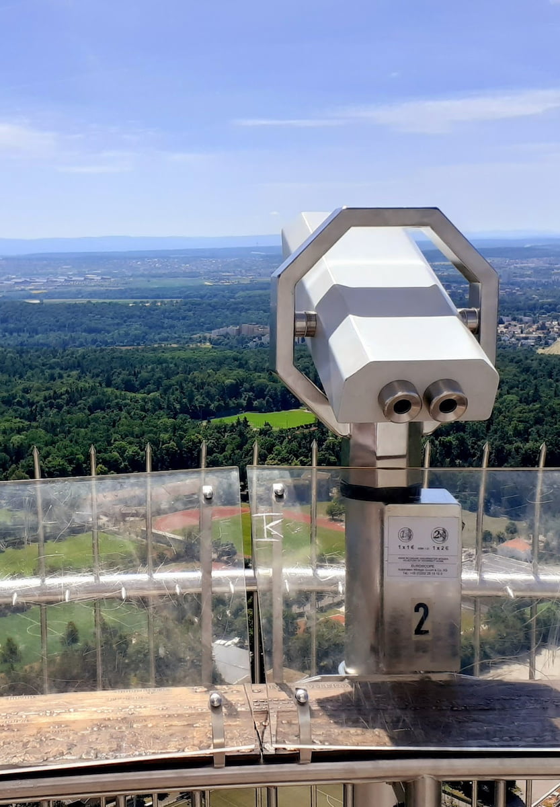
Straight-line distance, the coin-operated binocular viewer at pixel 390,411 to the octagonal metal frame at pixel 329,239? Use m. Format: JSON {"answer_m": 0.37}
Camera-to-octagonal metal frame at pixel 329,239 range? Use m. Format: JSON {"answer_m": 2.22}
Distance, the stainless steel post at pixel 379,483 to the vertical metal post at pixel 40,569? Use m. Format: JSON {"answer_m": 0.65}
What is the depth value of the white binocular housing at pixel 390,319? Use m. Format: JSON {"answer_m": 2.14}
